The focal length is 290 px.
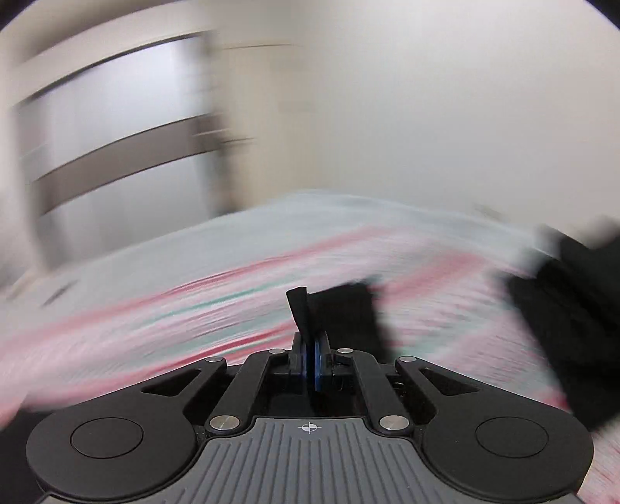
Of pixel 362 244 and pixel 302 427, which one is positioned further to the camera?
pixel 362 244

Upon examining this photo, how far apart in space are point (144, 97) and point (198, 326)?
2080 mm

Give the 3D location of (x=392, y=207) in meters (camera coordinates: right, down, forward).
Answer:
(0.239, -0.173, 0.815)

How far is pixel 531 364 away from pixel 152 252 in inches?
47.29

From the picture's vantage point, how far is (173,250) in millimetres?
992

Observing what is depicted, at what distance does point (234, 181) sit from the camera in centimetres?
201.7

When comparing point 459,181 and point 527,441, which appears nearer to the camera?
point 527,441

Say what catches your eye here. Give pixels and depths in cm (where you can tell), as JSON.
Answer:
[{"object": "pants", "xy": [300, 310]}, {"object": "striped cloth", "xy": [194, 310], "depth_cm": 46.7}, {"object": "door", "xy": [116, 128], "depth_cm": 157.4}]

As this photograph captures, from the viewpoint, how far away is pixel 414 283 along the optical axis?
1.291 feet

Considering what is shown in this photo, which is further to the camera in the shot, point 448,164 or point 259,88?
point 259,88

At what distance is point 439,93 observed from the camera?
3.653ft

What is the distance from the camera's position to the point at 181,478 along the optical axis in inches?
1.45

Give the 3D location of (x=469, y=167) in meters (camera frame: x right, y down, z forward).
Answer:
(0.736, -0.459, 1.135)

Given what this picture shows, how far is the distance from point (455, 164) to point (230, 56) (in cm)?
211.5

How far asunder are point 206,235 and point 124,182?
1.237 m

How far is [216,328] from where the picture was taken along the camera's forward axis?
1.297 feet

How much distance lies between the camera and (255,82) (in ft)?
6.910

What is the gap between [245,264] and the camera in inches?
25.21
